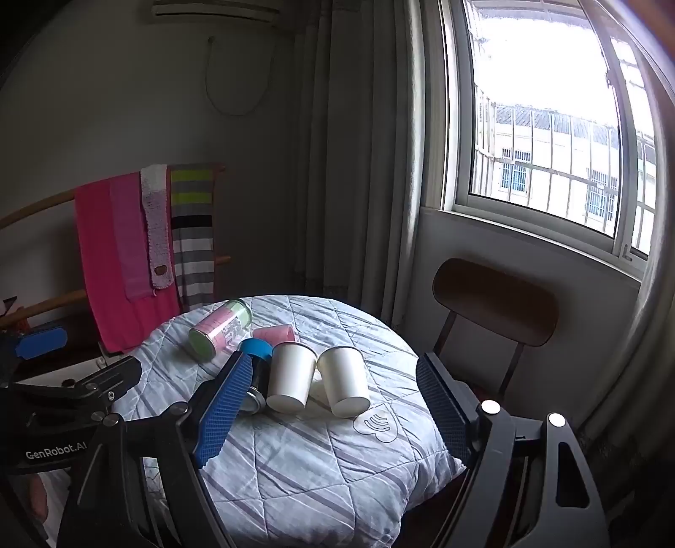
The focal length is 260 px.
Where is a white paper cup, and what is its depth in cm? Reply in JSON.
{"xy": [341, 366], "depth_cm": 34.5}
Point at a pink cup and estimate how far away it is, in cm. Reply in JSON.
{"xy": [277, 334], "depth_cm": 42.2}
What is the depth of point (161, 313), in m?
1.039
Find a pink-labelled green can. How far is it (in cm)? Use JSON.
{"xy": [211, 335], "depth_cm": 40.6}
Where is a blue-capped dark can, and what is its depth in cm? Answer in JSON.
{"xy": [258, 349], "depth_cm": 37.9}
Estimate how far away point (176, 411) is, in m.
0.069
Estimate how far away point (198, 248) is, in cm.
108.7
